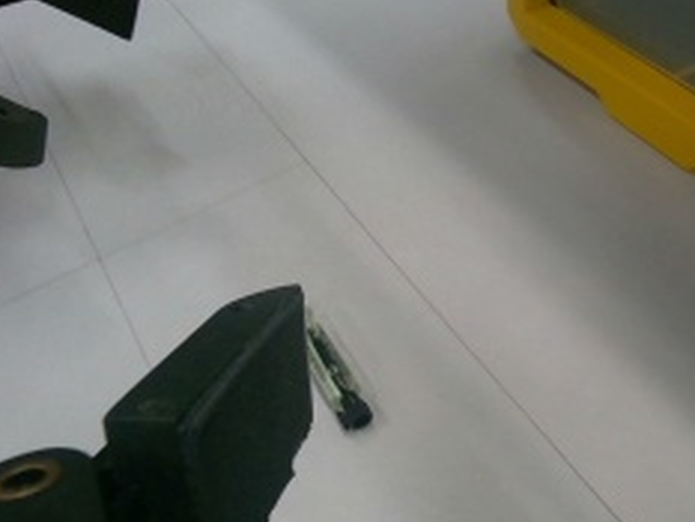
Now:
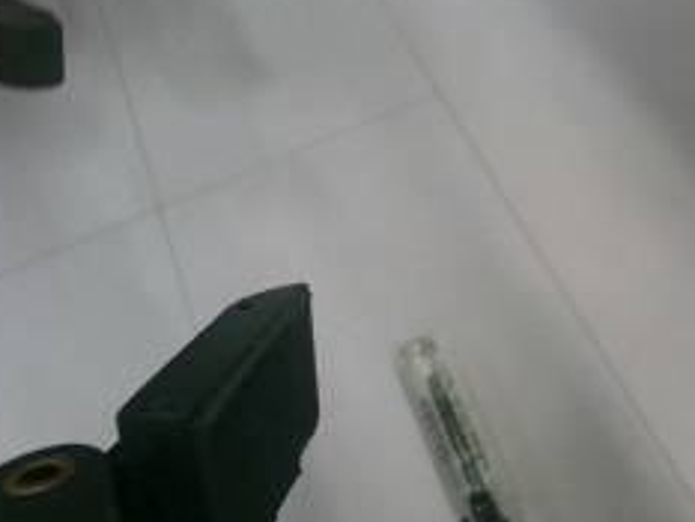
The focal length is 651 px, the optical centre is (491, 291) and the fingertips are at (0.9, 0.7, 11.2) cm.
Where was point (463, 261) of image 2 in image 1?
[332, 263]
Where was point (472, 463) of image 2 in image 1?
[340, 375]
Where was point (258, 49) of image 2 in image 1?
[172, 145]
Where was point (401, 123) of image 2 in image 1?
[280, 184]
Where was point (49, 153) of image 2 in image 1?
[8, 230]
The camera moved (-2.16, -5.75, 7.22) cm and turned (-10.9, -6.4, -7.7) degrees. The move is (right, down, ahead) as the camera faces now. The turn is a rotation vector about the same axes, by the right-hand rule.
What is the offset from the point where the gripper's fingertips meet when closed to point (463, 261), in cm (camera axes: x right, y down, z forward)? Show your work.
In image 1: (332, 263)
Lens distortion: small
With the camera's turn undone = (332, 263) rotated by (10.9, 6.4, 7.7) degrees = (417, 122)
Parallax in y = 122 - 261 = -139 px
Pixels from centre = 122 - 291 = -169 px
Depth = (focal length * move down - pixels from centre * move ahead) / parallax = (651 * (-5.75) - (-169) * 7.22) / (-139) = (-3743.25 - (-1220.18)) / (-139) = -2523.07 / (-139) = 18.2 cm
Right of the camera = (x - centre x) * depth / focal length = (463 - 491) * 18.2 / 651 = -0.8 cm
Down from the camera = (y - centre y) * depth / focal length = (261 - 291) * 18.2 / 651 = -0.8 cm
Offset = (right, down, depth) - fingertips = (-0.8, -0.8, 18.2) - (0.9, 0.7, 11.2) = (-1.7, -1.5, 7.0) cm
Between the fingers? no
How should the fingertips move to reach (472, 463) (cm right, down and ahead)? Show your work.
In image 1: (340, 375)
Lens distortion: small
With the camera's turn undone = (340, 375) rotated by (10.9, 6.4, 7.7) degrees = (414, 235)
Parallax in y = 235 - 463 = -228 px
Pixels from centre = 235 - 291 = -56 px
Depth = (focal length * move down - pixels from centre * move ahead) / parallax = (651 * (-5.75) - (-56) * 7.22) / (-228) = (-3743.25 - (-404.32)) / (-228) = -3338.93 / (-228) = 14.6 cm
Right of the camera = (x - centre x) * depth / focal length = (472 - 491) * 14.6 / 651 = -0.4 cm
Down from the camera = (y - centre y) * depth / focal length = (463 - 291) * 14.6 / 651 = 3.9 cm
Offset = (right, down, depth) - fingertips = (-0.4, 3.9, 14.6) - (0.9, 0.7, 11.2) = (-1.3, 3.2, 3.4) cm
Between the fingers? no
